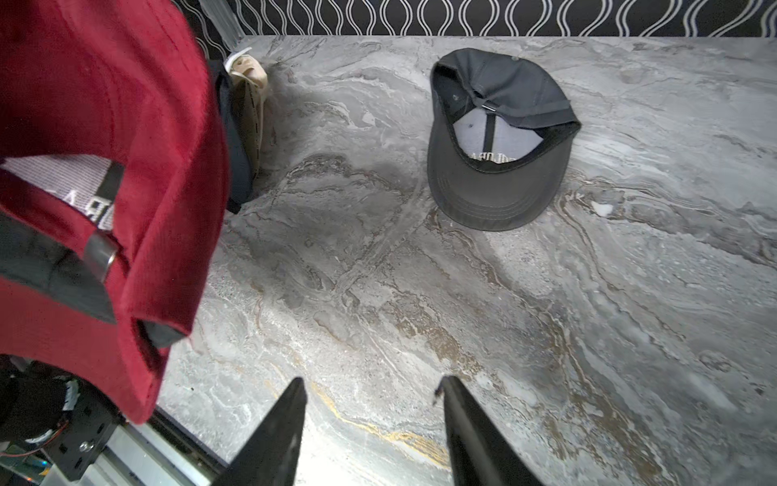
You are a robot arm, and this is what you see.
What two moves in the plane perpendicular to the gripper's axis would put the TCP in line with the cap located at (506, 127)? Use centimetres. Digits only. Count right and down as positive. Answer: (17.9, -4.7)
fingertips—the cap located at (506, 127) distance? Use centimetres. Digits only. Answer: 39.1
